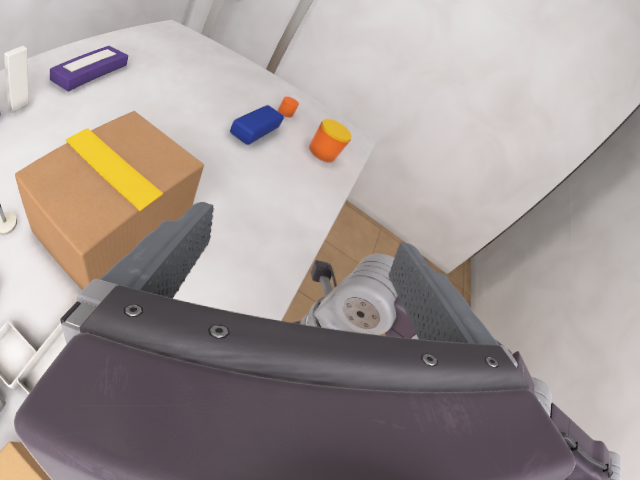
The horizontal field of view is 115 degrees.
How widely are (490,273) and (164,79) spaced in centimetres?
260.5

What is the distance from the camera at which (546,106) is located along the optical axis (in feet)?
4.755

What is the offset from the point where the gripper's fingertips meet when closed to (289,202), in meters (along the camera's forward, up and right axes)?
(0.762, 0.113, -0.082)

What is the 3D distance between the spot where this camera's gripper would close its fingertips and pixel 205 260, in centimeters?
57.5

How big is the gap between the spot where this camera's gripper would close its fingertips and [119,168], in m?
0.503

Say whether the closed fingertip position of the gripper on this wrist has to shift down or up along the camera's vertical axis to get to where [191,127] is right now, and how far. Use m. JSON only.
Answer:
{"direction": "up", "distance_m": 0.366}

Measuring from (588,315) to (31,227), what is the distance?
2.259 metres

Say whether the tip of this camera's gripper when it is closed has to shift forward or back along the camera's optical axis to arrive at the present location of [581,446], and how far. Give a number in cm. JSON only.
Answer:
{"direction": "forward", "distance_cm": 7.4}

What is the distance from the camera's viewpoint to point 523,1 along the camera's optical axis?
1.141 meters

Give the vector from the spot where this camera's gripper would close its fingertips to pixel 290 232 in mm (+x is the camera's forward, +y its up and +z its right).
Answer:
(693, 22, -73)

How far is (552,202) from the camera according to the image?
81.66 inches

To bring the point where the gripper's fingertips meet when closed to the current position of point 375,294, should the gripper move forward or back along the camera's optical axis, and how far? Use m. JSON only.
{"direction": "forward", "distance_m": 0.096}

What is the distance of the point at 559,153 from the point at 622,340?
1.188 m

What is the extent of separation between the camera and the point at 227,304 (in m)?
0.665

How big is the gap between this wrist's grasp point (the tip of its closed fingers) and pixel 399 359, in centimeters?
12.1

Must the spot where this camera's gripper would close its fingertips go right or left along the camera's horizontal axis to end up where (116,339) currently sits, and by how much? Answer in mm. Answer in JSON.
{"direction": "left", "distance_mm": 32}

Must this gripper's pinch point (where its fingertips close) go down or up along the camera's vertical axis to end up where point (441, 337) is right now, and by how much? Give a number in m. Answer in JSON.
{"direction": "down", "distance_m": 0.038}

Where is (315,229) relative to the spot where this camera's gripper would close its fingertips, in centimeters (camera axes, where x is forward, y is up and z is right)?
(74.8, 3.2, -0.4)

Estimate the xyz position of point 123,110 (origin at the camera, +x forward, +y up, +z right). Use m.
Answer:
(0.831, 0.415, -0.629)

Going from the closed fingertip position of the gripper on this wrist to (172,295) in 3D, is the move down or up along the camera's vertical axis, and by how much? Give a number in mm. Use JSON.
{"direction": "down", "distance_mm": 22}
